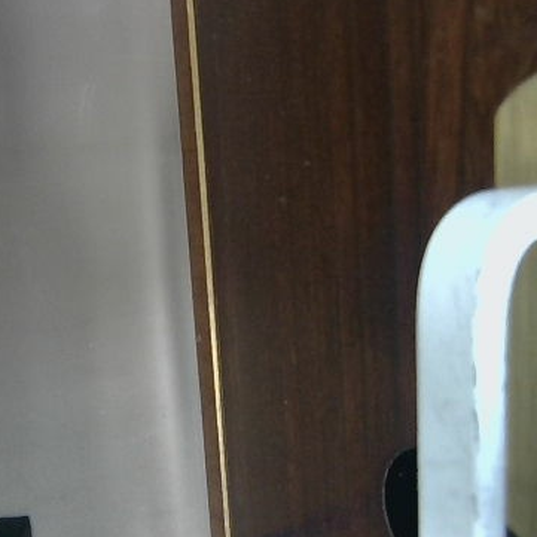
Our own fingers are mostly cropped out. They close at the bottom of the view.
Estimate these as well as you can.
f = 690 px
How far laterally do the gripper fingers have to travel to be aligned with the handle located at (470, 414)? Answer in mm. Should be 37 millimetres right.
